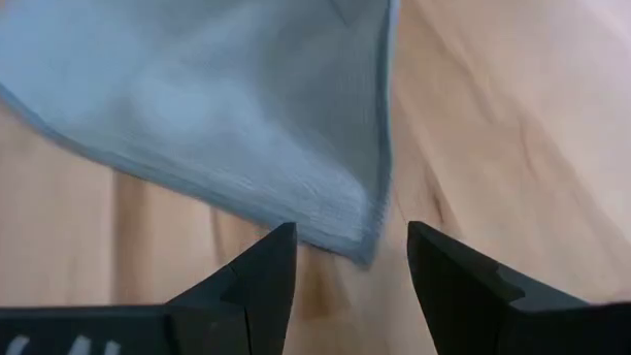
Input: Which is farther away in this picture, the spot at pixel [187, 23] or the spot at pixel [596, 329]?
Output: spot at pixel [187, 23]
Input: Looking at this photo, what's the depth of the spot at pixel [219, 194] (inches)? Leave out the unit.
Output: 5.7
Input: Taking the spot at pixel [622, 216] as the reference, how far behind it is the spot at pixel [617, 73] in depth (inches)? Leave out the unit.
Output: 0.8
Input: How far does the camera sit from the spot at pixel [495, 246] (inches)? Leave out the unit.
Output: 4.4
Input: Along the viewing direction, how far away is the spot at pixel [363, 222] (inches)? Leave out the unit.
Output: 5.0
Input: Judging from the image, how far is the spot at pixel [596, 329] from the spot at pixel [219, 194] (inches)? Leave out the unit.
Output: 5.1
